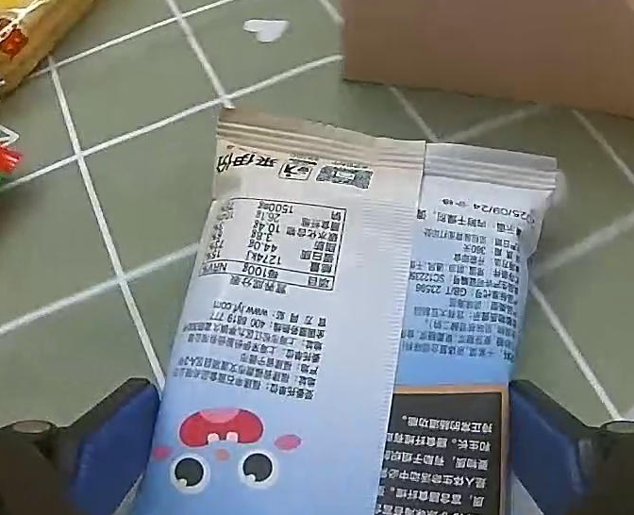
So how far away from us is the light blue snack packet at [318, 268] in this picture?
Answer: 140mm.
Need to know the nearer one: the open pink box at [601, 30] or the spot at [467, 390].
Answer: The spot at [467, 390].
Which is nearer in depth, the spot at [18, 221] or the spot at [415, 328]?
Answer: The spot at [415, 328].
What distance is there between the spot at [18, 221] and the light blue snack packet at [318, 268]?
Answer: 111mm.
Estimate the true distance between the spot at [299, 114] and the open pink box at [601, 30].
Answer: 96mm.
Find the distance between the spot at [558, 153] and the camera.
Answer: 207mm.
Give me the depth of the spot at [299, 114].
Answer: 218mm.
